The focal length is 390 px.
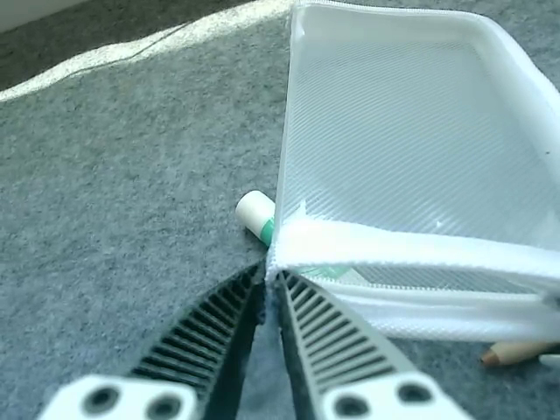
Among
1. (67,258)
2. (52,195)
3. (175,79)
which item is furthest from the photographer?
(175,79)

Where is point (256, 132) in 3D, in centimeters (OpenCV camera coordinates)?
(-1.5, -5.0, 25.8)

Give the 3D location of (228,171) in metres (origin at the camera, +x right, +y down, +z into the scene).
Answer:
(-0.031, -0.024, 0.247)

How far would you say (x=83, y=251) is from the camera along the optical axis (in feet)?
0.792

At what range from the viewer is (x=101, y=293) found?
0.223 metres

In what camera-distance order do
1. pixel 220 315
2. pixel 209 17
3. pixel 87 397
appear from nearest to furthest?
pixel 87 397 < pixel 220 315 < pixel 209 17

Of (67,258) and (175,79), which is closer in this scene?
(67,258)

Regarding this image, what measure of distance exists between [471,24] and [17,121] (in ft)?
1.137

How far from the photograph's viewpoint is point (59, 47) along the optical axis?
1.213 feet

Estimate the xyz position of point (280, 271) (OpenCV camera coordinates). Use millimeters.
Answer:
(0, 21, 132)

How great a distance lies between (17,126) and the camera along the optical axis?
12.71 inches

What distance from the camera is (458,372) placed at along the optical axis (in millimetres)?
164

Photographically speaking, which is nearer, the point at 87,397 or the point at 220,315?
the point at 87,397

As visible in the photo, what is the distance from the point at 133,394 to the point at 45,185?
0.826 ft

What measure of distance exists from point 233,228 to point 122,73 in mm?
189

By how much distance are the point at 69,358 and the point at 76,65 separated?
0.841 ft

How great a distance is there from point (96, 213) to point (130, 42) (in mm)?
174

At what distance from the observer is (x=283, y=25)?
0.308m

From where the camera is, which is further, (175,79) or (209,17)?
(209,17)

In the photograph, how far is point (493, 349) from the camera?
16.0cm

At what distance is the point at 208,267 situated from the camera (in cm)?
21.6

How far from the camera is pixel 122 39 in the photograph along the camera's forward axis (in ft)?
1.152

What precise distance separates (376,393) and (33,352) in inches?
8.30
